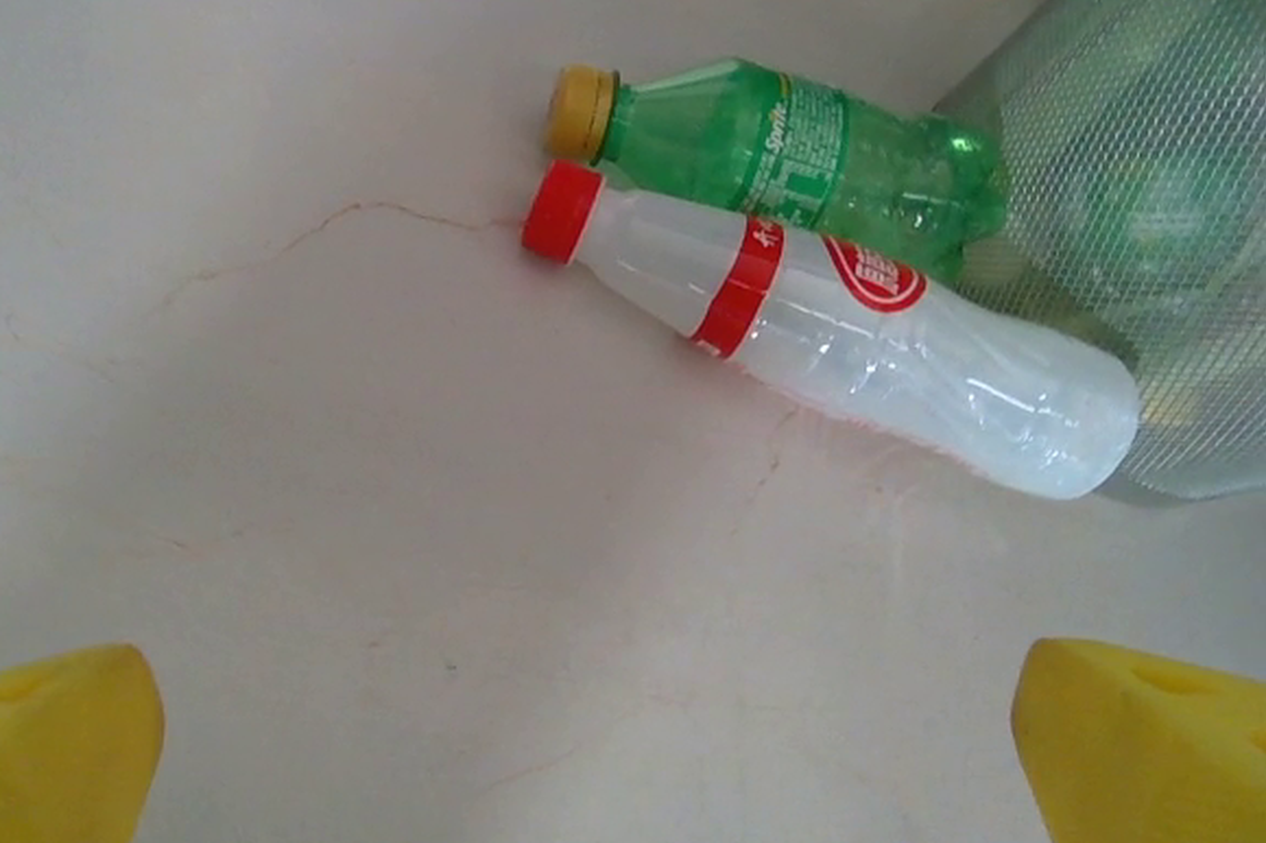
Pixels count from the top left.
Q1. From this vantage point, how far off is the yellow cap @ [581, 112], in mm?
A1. 279

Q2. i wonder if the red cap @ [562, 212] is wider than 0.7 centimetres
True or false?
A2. true

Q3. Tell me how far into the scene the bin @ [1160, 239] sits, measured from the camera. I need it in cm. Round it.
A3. 27

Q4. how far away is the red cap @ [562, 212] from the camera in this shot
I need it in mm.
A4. 261

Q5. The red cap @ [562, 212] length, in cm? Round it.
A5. 3

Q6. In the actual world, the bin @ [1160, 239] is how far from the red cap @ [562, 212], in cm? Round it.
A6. 19

